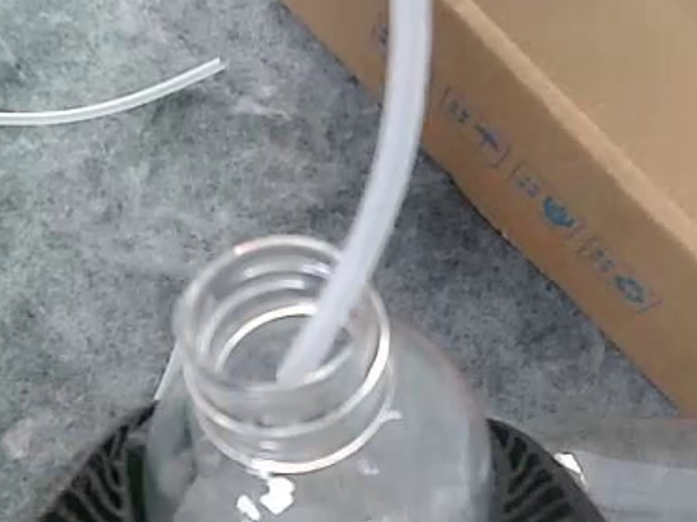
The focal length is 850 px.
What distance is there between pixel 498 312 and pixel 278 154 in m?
0.069

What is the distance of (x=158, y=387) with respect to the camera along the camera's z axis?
0.198 meters

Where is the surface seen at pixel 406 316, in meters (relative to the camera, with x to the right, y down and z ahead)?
(0.014, 0.014, 0.210)

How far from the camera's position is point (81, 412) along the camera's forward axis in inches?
7.69

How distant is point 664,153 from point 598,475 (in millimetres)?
89

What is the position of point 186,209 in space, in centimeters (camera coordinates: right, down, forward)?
(-4.0, -1.3, 21.2)

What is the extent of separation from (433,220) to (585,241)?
0.143 feet

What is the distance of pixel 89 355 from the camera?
0.199m

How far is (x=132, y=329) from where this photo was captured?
0.663 feet

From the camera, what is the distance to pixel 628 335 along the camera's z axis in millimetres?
203

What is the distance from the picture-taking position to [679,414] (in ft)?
0.688

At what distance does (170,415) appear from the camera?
11.9 cm

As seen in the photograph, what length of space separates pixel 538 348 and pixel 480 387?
0.059ft

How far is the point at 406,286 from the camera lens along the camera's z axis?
0.696 feet

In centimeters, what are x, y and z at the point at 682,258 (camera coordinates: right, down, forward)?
(6.4, 0.0, 16.6)

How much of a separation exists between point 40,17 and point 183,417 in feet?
0.493

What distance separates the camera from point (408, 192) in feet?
0.720

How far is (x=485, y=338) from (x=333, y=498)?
0.104 metres
